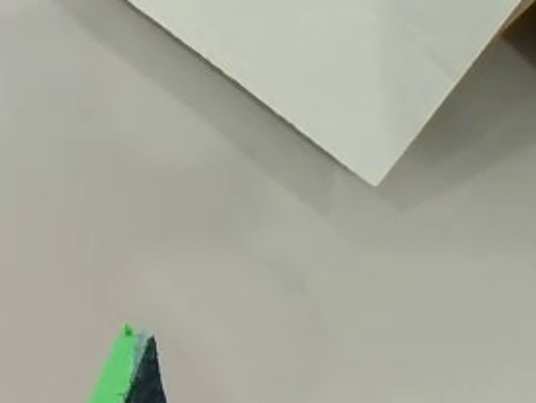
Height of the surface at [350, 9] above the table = 0.066 m
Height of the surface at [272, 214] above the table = 0.000 m
